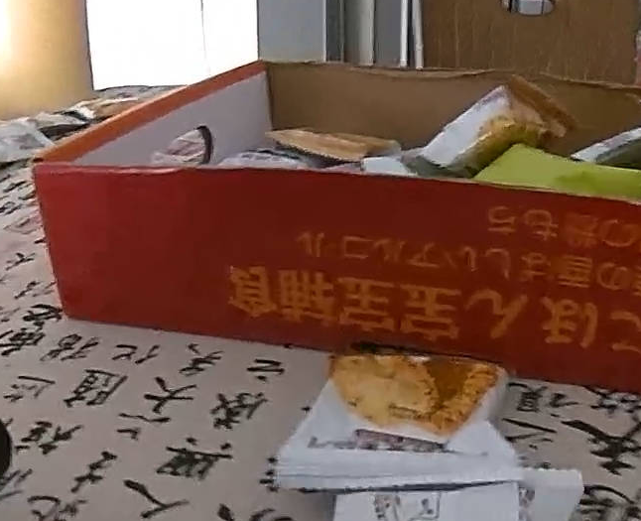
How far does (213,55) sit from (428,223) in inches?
112.98

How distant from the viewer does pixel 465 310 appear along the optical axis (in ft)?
0.79

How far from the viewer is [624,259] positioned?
0.695ft

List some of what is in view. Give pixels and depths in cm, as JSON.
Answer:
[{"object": "red box", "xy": [468, 285], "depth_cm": 23.5}]

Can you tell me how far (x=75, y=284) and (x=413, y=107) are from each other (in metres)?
0.24

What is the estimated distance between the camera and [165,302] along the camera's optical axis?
0.927ft

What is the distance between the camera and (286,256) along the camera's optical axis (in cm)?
25.4

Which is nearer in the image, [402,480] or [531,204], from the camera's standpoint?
[402,480]

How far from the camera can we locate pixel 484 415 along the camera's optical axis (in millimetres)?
202

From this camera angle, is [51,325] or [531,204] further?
[51,325]

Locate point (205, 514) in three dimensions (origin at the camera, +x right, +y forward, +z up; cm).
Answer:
(-3.3, 19.4, -6.8)

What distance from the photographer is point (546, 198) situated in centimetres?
21.2

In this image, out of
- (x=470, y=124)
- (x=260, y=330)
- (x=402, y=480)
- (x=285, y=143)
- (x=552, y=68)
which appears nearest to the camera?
(x=402, y=480)

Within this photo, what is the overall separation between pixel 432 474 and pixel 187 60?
301.5 centimetres

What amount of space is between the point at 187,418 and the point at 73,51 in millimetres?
616

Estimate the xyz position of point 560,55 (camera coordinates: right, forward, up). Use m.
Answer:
(0.392, 1.184, 0.361)

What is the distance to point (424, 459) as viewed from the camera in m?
0.16

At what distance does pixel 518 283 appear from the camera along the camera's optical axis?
22.8 cm
